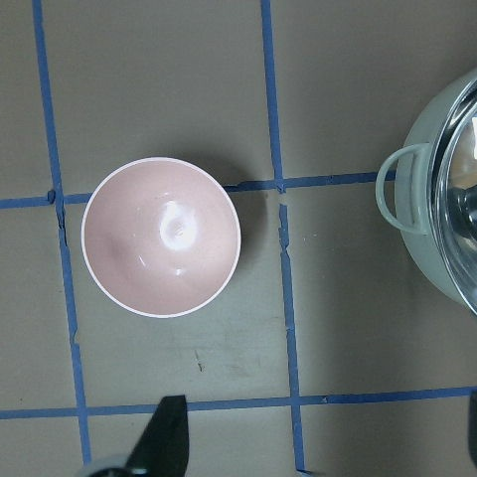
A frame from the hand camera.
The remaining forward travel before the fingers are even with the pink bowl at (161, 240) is 0.329 meters.
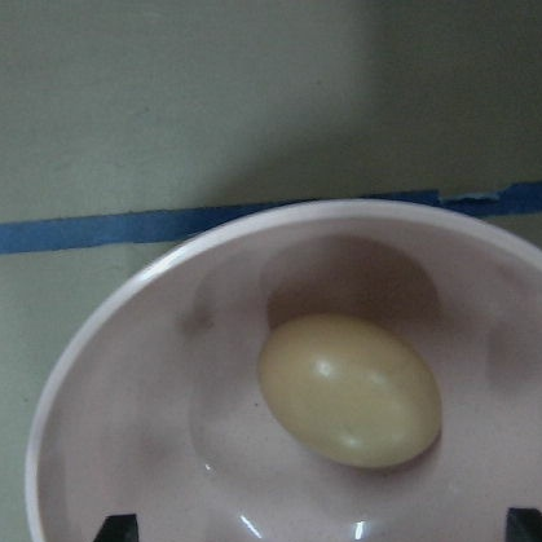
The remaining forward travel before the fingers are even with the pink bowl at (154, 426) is 0.032 meters.
